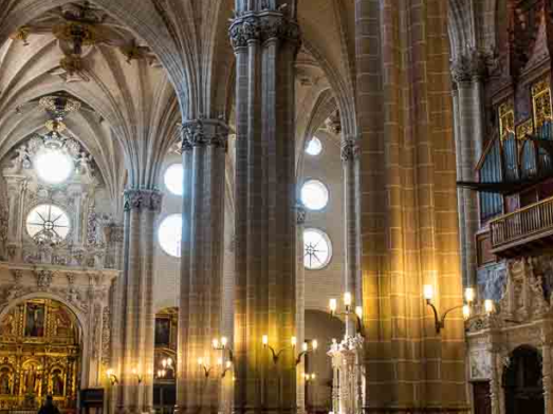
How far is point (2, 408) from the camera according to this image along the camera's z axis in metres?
40.7

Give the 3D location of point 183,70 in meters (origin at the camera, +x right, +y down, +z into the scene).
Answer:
(-3.44, -5.07, 30.19)

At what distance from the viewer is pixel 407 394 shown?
11180mm

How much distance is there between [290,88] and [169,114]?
18.1 metres

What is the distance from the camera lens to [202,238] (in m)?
28.1

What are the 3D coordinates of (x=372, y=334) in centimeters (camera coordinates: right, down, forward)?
(141, 187, 1165)

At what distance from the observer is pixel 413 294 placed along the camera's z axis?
38.1 ft

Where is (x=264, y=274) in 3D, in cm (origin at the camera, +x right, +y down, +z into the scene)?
(-29, 169, 2014)

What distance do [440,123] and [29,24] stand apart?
2575 cm

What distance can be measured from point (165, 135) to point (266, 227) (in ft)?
64.5

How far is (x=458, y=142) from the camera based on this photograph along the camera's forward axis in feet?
75.7

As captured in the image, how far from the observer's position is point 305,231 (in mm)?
44328

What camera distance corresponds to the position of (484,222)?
2228 cm

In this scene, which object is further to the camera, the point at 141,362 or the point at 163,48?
the point at 141,362

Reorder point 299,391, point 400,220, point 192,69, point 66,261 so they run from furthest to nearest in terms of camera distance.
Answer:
1. point 66,261
2. point 299,391
3. point 192,69
4. point 400,220

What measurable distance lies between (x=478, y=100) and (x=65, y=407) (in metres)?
28.5

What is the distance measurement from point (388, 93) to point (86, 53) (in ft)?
88.9

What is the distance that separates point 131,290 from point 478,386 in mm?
21376

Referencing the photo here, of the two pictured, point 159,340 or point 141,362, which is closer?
point 141,362

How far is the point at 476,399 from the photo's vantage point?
836 inches

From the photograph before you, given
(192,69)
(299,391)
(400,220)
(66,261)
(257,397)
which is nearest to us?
(400,220)

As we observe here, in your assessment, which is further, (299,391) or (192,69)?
(299,391)

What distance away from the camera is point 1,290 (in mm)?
41306
